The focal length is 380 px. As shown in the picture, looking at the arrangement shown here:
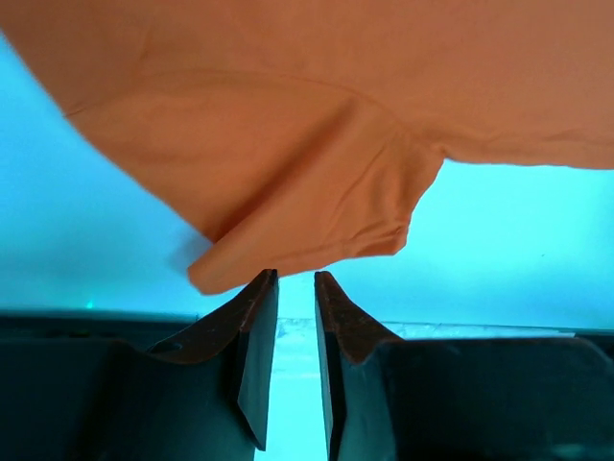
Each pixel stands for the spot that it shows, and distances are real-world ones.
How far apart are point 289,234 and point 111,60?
0.447 feet

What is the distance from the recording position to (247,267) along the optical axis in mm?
258

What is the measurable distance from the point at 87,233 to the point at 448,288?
282 millimetres

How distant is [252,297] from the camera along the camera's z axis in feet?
0.368

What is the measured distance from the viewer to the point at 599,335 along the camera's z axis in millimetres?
453

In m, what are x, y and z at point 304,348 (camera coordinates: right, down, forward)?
(-0.005, 0.101, 0.338)

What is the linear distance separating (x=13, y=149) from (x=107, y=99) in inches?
2.29

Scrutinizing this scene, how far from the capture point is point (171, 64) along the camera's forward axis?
169 mm

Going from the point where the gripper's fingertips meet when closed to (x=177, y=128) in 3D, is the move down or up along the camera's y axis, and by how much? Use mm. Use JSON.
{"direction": "up", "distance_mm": 70}

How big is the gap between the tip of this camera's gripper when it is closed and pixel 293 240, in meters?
0.105

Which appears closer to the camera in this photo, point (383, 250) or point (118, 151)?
point (118, 151)

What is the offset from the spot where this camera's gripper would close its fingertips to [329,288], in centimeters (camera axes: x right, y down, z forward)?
(1.2, 0.1, -2.9)

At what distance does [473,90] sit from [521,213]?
12.6 cm

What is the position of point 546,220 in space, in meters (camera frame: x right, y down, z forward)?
(0.193, -0.013, 0.304)

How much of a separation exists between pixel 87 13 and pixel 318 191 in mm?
139

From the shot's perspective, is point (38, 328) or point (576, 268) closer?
point (38, 328)

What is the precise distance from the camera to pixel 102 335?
26.2cm

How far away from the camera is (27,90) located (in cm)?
16.8

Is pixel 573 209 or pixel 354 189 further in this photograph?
pixel 573 209

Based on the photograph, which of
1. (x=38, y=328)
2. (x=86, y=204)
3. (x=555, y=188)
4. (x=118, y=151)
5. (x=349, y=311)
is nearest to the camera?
(x=349, y=311)

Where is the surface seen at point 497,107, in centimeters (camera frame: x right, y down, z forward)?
(11.2, -7.7, 22.3)

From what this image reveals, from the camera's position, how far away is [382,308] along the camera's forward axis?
0.329m

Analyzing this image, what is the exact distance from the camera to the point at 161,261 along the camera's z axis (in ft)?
0.805

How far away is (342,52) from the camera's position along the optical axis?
0.183m

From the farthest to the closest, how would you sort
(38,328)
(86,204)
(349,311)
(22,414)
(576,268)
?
(576,268) → (38,328) → (86,204) → (349,311) → (22,414)

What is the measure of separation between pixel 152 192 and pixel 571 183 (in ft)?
0.977

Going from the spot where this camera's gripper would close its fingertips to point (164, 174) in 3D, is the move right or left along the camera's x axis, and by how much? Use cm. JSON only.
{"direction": "left", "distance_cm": 7.1}
